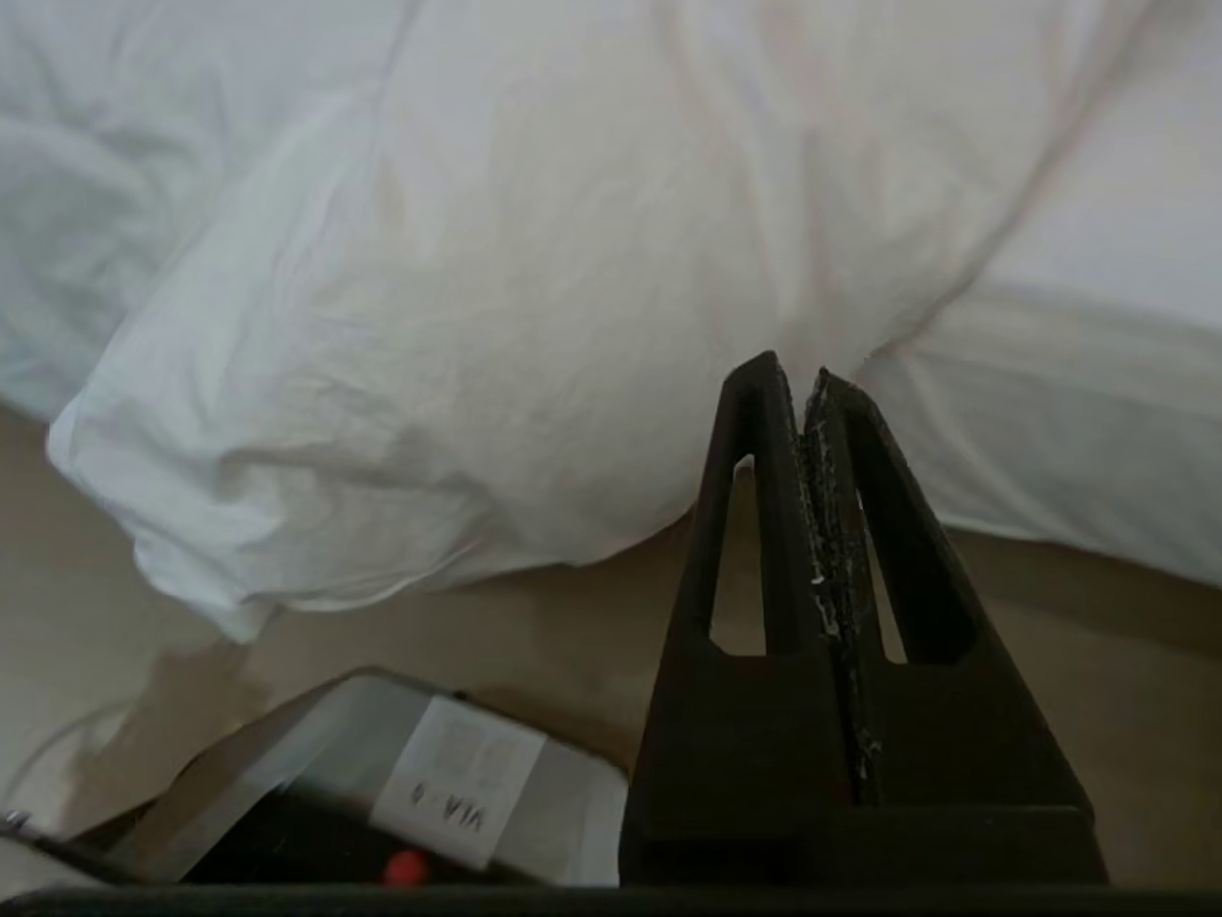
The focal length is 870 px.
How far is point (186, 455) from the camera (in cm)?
40.5
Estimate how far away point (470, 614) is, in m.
0.963
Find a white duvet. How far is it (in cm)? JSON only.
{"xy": [357, 221], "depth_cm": 39.1}
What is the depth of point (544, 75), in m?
0.406
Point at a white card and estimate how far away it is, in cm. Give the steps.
Location: (464, 764)
Edge pixels: (400, 753), (514, 805)
Size in pixels = sqrt((514 - 400)^2 + (805 - 753)^2) = 125 px
True size ≈ 10.2 cm
Depth = focal length * true size / size in pixels = 870 * 10.2 / 125 = 71.0 cm
